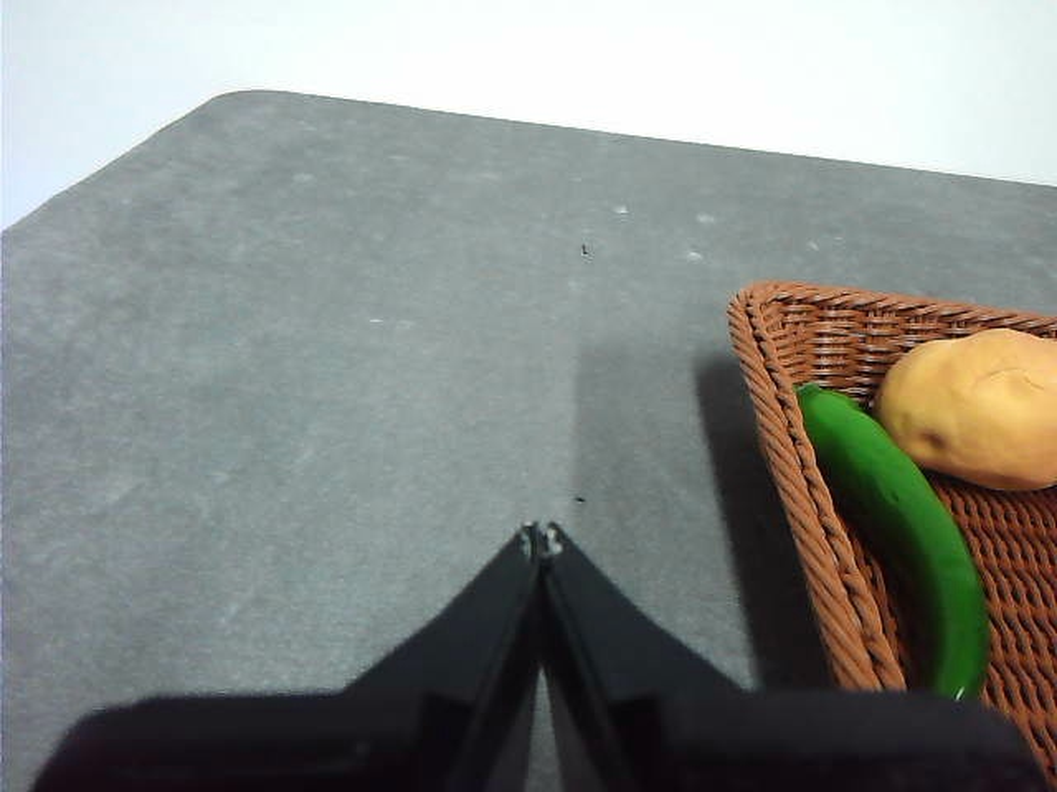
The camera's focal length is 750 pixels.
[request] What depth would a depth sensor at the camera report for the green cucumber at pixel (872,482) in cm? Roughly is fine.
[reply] Approximately 28 cm.
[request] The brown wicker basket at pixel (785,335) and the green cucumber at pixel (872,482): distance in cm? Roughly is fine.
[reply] Approximately 9 cm.
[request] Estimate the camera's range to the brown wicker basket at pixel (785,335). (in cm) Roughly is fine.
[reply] Approximately 35 cm.
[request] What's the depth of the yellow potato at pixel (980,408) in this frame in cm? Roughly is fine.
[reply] Approximately 29 cm.
